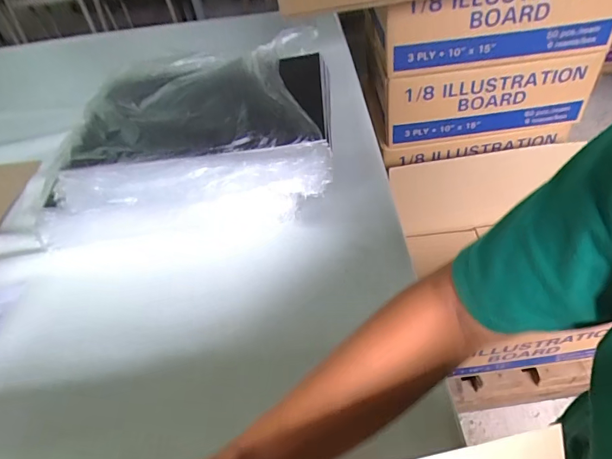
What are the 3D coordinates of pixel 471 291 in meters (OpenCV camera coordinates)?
(0.118, 0.044, 0.288)

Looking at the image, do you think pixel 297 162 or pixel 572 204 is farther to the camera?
pixel 297 162

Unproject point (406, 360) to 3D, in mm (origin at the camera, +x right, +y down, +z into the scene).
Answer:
(73, 95, 299)

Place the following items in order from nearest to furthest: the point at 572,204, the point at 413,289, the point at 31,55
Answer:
the point at 572,204 < the point at 413,289 < the point at 31,55

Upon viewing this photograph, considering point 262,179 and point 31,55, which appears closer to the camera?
point 262,179

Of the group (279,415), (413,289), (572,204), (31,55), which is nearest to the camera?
(572,204)

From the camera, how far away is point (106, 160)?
608 mm

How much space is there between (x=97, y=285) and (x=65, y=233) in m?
0.097

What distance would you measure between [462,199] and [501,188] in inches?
4.26

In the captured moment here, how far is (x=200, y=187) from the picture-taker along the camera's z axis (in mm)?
612

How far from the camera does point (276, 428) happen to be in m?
0.287

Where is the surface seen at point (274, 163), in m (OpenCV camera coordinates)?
(-0.041, -0.090, 0.574)

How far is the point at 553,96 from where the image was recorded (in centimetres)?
99.4

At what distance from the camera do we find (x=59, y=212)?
0.636 meters

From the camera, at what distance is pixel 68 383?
52.8 centimetres

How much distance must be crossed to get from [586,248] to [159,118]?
23.40 inches

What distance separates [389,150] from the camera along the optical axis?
109.6cm

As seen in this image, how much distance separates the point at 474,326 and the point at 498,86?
857 millimetres

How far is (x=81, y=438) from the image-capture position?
475 mm

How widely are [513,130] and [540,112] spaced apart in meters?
0.076

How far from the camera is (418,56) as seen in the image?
90.5 cm

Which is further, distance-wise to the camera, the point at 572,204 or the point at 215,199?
the point at 215,199

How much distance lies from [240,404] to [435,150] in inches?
33.80
